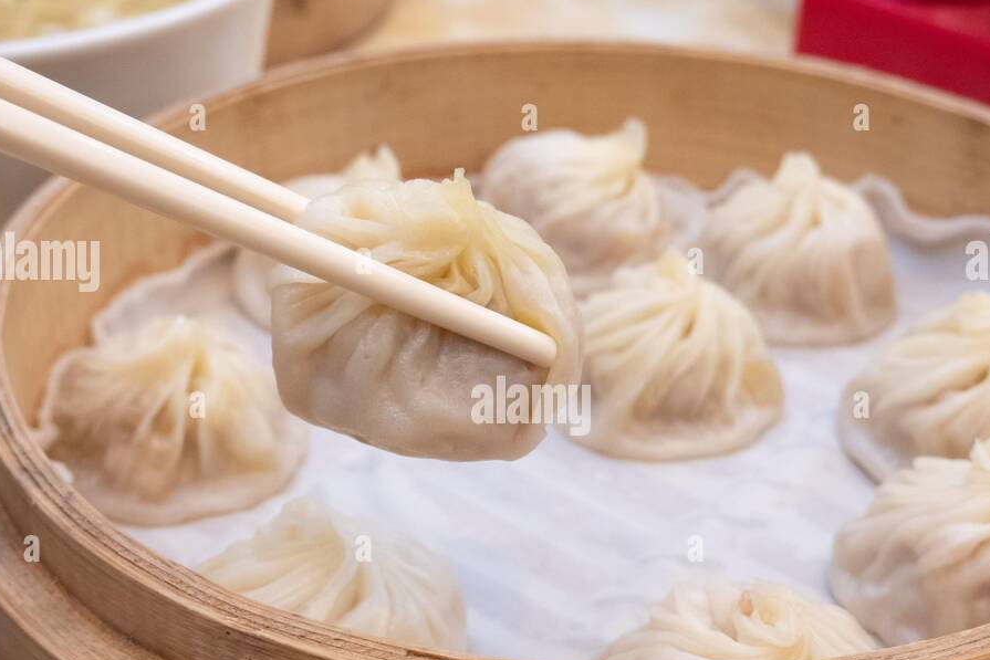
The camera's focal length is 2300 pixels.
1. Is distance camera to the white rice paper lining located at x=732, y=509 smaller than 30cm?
no
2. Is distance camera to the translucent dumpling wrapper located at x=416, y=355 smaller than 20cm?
no
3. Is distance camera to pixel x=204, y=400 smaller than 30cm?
no
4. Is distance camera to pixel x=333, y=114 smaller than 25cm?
no
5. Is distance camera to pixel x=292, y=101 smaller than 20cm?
no
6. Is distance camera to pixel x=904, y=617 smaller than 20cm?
no
